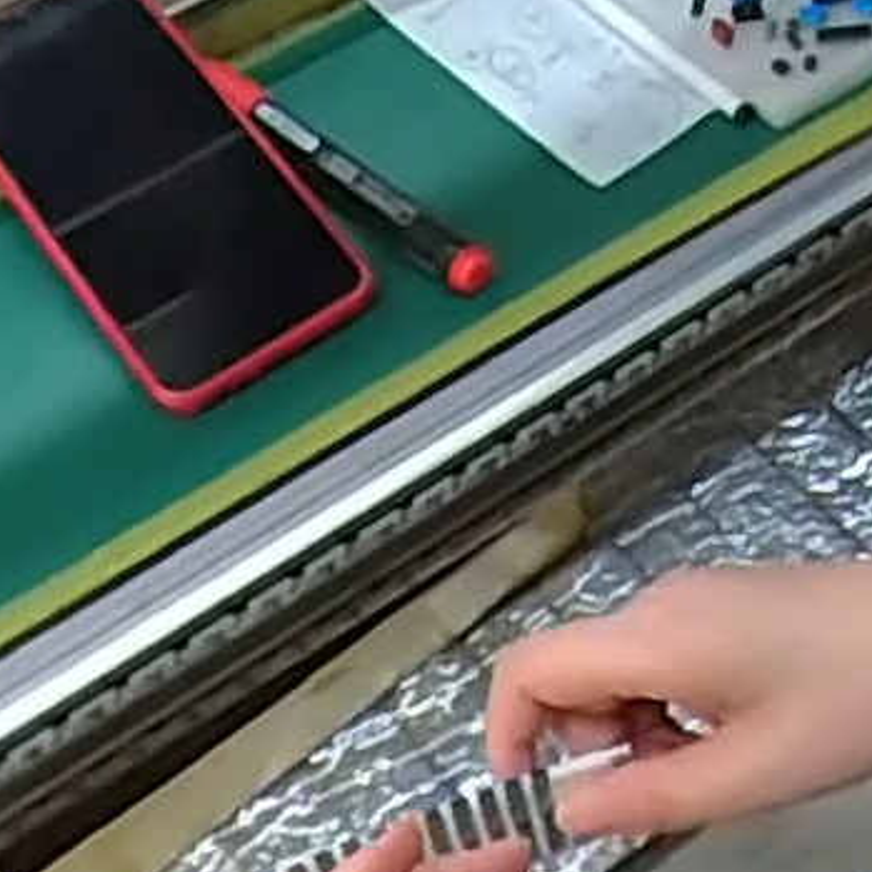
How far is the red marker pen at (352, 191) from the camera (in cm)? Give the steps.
Opposite edges: (205, 72), (494, 280)
True size parallel to the image plane ~ 11.6 cm
Size in the image = sqrt((494 - 205)**2 + (280 - 72)**2) = 356 px
Focal length ~ 1650 px
Distance = focal length * true size / size in the image = 1650 * 11.6 / 356 = 53.8 cm
